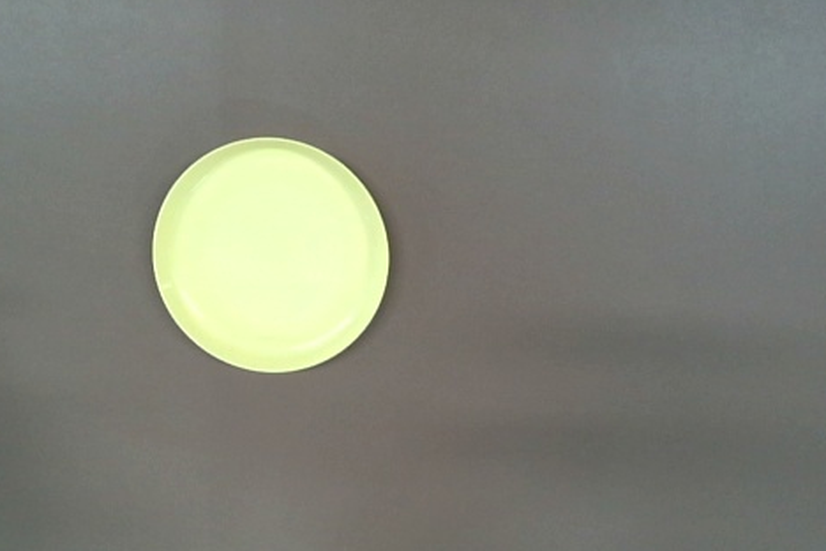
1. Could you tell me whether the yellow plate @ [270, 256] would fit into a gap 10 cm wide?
No.
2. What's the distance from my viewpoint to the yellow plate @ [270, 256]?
Roughly 54.9 cm.
